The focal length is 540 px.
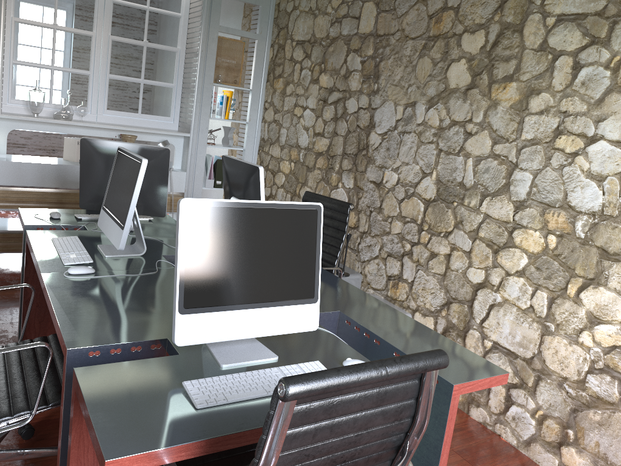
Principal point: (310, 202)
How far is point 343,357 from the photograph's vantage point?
1.76 meters

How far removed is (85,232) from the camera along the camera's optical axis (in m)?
2.84

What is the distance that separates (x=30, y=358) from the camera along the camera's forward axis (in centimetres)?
201

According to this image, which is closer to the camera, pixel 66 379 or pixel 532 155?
pixel 66 379

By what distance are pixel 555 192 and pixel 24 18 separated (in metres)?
4.11

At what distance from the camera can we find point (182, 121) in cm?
499

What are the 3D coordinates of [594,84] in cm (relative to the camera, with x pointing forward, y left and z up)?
(241, -127, 53)

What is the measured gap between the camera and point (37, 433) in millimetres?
2313

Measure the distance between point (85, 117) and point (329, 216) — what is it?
8.57 feet

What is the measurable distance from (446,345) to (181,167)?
11.8 feet

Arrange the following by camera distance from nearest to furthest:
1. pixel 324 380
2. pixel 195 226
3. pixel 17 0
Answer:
1. pixel 324 380
2. pixel 195 226
3. pixel 17 0

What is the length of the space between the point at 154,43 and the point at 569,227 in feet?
12.5

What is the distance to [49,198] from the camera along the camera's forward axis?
430 centimetres

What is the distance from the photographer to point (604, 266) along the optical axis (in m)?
2.35

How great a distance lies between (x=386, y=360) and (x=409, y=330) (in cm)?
102

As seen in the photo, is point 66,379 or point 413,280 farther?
point 413,280

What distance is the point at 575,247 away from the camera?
2.47m

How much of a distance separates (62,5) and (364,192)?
2.94m

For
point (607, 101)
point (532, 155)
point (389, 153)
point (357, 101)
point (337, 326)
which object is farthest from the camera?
point (357, 101)

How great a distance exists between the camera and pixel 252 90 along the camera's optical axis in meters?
5.05

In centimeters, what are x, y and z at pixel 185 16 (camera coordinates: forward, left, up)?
(492, 114, 170)

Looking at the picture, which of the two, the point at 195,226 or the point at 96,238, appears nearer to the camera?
the point at 195,226

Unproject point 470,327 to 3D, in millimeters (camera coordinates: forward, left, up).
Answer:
(2958, -880, -688)
